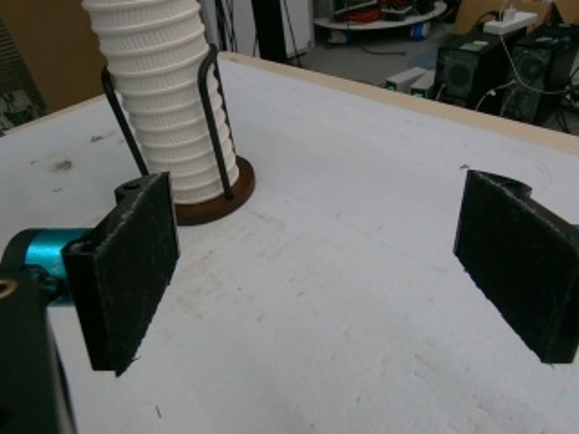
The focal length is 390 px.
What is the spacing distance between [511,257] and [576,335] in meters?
0.020

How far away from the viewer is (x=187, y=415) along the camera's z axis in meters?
0.213

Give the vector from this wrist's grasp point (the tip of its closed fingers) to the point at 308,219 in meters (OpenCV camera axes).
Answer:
(0.008, -0.004, 0.219)

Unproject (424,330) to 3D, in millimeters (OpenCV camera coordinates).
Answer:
(81, 68, 238)

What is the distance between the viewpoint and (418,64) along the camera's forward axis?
2.338m

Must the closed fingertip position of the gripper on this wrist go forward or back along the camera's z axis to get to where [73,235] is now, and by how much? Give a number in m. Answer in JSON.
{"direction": "back", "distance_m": 0.032}

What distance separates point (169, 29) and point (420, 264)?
0.785 feet

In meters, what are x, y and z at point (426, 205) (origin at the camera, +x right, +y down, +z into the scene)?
(0.114, -0.010, 0.329)

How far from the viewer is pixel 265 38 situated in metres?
1.425

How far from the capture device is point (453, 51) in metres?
1.462

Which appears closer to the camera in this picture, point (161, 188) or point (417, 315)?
point (161, 188)

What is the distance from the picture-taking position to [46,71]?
1.687 metres

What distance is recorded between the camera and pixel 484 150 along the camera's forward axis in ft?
1.255

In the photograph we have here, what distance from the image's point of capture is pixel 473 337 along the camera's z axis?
231 mm

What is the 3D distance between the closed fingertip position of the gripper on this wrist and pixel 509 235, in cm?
4.8

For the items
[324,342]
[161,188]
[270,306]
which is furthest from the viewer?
[270,306]

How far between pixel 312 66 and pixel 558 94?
4.635ft

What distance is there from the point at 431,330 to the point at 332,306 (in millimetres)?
62

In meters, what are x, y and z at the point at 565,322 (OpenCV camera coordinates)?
(0.053, 0.020, 0.075)

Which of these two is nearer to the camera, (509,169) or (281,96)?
(509,169)

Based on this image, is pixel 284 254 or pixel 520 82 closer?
pixel 284 254

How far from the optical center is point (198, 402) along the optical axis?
0.715 ft

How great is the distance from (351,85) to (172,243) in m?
0.510

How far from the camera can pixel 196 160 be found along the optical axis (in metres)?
0.324

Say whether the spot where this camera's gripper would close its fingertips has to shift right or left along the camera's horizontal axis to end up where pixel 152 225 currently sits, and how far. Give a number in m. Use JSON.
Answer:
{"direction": "left", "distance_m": 0.040}

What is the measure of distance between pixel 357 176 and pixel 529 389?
220mm

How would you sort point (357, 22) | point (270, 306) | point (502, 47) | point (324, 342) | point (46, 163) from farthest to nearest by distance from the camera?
point (357, 22), point (502, 47), point (46, 163), point (270, 306), point (324, 342)
